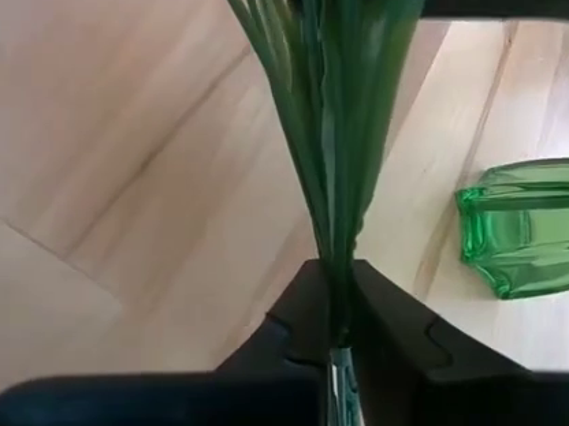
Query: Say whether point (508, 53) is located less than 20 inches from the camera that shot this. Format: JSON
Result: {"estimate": true}
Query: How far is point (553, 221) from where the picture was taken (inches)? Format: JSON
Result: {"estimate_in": 7.0}
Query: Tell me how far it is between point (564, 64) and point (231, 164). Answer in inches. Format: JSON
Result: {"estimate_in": 11.3}
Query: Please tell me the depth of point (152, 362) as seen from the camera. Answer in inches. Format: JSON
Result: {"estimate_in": 4.4}
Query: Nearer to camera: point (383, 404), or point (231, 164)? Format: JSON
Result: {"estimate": "point (383, 404)"}
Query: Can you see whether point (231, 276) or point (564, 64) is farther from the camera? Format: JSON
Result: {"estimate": "point (564, 64)"}
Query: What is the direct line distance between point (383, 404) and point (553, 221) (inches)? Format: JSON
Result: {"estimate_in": 5.7}
